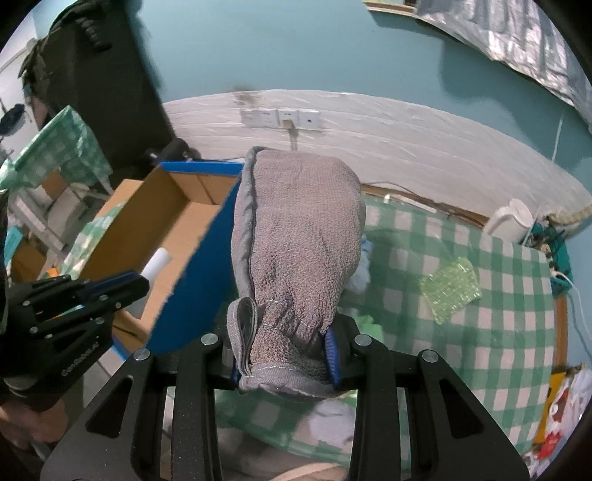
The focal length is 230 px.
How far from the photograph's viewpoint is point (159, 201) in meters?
0.412

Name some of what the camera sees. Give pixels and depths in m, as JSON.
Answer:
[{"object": "green checked cloth", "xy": [462, 355], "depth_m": 0.229}, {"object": "grey terry wash mitt", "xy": [296, 237], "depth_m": 0.129}]

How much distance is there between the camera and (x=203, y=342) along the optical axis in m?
0.076

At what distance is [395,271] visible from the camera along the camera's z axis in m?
0.322

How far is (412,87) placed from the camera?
49.3 centimetres

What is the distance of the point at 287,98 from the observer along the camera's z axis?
0.708 meters

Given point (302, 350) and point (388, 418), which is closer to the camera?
point (388, 418)

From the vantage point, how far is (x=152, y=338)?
19.4cm

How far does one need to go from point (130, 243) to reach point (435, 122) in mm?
876

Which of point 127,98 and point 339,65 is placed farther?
point 127,98

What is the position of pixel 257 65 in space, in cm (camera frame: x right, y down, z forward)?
(-10.3, -61.0, 62.7)

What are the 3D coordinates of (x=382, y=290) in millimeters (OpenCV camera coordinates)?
(140, 75, 311)

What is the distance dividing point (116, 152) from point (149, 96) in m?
0.329

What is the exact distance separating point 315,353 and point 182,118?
122.4cm

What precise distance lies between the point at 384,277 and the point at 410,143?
0.578 metres

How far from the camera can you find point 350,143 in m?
0.768

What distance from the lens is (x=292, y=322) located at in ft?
0.308

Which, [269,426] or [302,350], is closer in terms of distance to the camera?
[302,350]
